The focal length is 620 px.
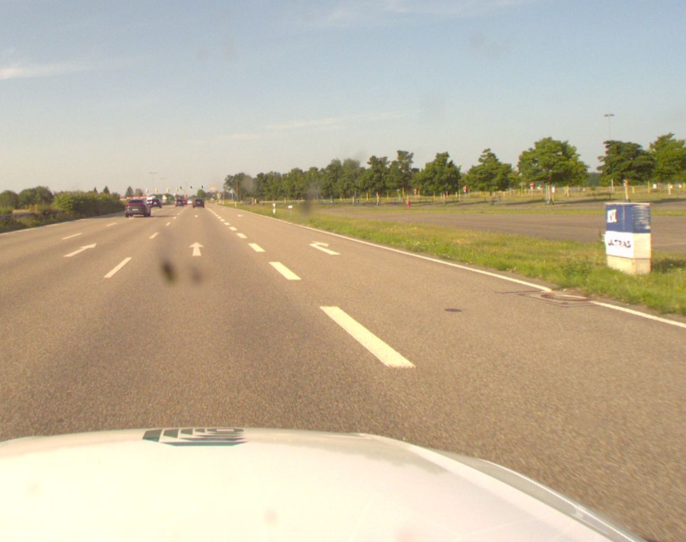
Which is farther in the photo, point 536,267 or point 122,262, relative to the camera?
point 122,262

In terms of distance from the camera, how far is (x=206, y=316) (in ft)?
26.0

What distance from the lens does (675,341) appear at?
7.55 meters

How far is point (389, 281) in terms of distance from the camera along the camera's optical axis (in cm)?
1156

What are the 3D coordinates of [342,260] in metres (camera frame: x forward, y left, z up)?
(15.11, 0.17, 0.25)

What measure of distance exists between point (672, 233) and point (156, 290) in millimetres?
29037

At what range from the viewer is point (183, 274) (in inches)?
483

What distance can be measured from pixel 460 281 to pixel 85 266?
7.96m

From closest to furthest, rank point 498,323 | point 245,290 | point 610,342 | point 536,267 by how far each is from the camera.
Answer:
point 610,342, point 498,323, point 245,290, point 536,267

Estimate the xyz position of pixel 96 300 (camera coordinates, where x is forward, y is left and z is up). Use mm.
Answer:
(8820, 3726, -493)

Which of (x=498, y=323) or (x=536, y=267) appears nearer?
(x=498, y=323)

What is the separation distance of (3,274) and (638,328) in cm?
1061

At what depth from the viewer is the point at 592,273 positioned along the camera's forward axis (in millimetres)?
12888

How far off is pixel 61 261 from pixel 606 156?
59.1 meters

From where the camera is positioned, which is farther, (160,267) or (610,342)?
(160,267)

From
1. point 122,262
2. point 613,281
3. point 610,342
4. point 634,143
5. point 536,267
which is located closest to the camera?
point 610,342

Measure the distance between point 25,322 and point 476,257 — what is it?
1043 cm

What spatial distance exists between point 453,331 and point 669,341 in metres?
2.06

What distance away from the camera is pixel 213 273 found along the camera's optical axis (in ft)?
40.8

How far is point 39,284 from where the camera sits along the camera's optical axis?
10.3 metres

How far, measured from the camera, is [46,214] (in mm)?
38031

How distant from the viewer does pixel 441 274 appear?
12696 mm

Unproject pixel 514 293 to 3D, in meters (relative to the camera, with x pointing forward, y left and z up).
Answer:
(10.64, -2.45, -0.28)
